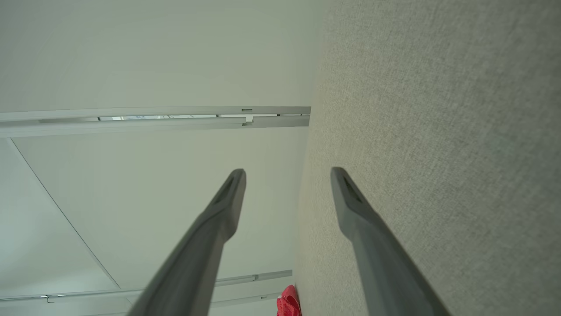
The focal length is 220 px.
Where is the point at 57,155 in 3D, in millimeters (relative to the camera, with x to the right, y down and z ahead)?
(-758, -5, 705)

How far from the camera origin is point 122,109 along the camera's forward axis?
2.187ft

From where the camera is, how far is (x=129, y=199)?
837 millimetres

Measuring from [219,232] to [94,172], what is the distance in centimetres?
93.9

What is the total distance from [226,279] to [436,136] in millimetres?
1376

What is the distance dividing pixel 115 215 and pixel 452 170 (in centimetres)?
110.1

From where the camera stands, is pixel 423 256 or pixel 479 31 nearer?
pixel 479 31

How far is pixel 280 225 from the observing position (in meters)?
1.051

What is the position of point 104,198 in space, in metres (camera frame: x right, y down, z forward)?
(-0.683, 0.161, 0.821)

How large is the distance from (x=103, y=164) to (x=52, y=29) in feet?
1.386

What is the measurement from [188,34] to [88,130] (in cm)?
44.3

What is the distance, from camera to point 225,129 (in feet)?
2.451

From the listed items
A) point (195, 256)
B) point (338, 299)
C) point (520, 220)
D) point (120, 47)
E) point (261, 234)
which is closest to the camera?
point (195, 256)

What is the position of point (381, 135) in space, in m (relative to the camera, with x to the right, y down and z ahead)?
(0.095, -0.020, 0.203)

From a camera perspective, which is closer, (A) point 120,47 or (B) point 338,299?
(B) point 338,299

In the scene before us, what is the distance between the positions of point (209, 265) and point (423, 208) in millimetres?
156

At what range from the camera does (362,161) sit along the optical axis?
23.4 cm

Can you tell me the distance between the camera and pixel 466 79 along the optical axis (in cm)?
12.4

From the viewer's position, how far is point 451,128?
13.4 centimetres

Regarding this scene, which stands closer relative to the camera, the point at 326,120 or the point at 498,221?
the point at 498,221

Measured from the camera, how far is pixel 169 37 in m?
0.587

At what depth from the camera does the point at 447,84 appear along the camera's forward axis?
13.6 cm

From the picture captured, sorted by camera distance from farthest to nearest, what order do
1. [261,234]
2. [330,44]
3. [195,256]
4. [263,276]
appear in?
[263,276], [261,234], [330,44], [195,256]
